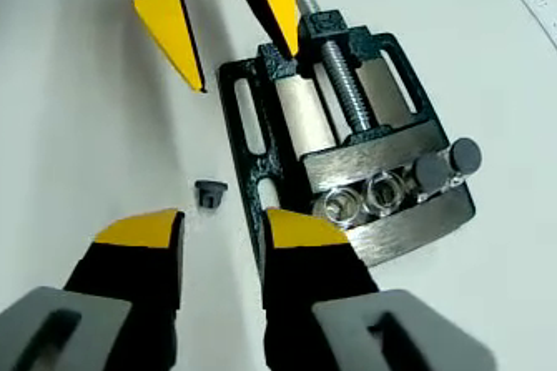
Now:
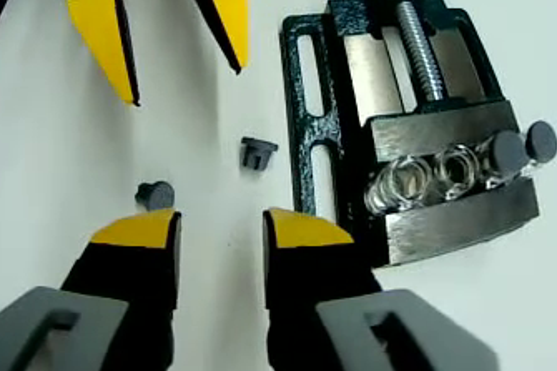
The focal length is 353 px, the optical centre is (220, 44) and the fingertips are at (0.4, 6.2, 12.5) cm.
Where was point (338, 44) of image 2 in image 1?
[270, 87]
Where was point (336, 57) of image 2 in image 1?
[270, 99]
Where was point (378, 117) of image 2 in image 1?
[310, 154]
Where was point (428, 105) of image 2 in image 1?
[356, 135]
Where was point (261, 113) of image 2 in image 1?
[210, 155]
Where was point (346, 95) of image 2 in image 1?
[282, 134]
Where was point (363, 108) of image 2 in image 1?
[297, 146]
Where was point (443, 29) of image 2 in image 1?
[369, 59]
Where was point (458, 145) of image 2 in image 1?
[382, 171]
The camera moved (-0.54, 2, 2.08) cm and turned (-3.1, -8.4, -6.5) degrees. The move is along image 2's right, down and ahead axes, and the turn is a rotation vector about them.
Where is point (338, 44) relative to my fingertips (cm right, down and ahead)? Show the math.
In image 1: (270, 87)
Lens distortion: small
With the camera's turn undone = (270, 87) rotated by (3.1, 8.4, 6.5) degrees = (319, 77)
Shift in y = 77 - 44 = 33 px
Pixels from centre = 77 - 44 = 33 px
Depth = (focal length * move down - pixels from centre * move ahead) / shift = (353 * 2 - 33 * 2.08) / 33 = (706 - 68.64) / 33 = 637.36 / 33 = 19.3 cm
Right of the camera ~ 6.7 cm
Down from the camera ~ 0.0 cm
Offset = (right, down, depth) - fingertips = (6.7, 0.0, 19.3) - (0.4, 6.2, 12.5) = (6.3, -6.2, 6.8) cm
If I closed now, would that point be between the fingertips? no
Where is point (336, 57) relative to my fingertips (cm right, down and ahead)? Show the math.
In image 1: (270, 99)
Lens distortion: small
With the camera's turn undone = (270, 99) rotated by (3.1, 8.4, 6.5) degrees = (318, 89)
Shift in y = 89 - 57 = 32 px
Pixels from centre = 89 - 44 = 45 px
Depth = (focal length * move down - pixels from centre * move ahead) / shift = (353 * 2 - 45 * 2.08) / 32 = (706 - 93.6) / 32 = 612.4 / 32 = 19.1 cm
Right of the camera ~ 6.6 cm
Down from the camera ~ 0.7 cm
Offset = (right, down, depth) - fingertips = (6.6, 0.7, 19.1) - (0.4, 6.2, 12.5) = (6.2, -5.5, 6.6) cm
If I closed now, would that point be between the fingertips? no
